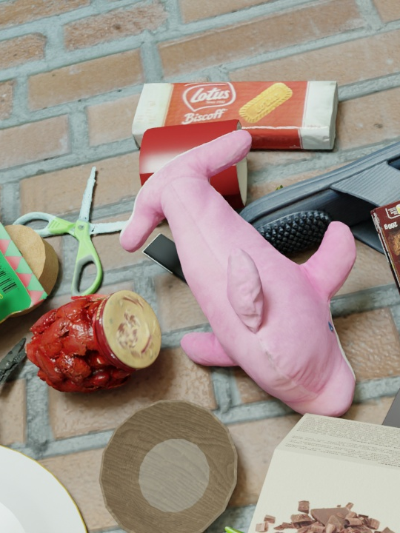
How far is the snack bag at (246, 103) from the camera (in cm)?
75.1
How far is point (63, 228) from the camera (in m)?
0.72
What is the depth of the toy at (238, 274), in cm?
56.2
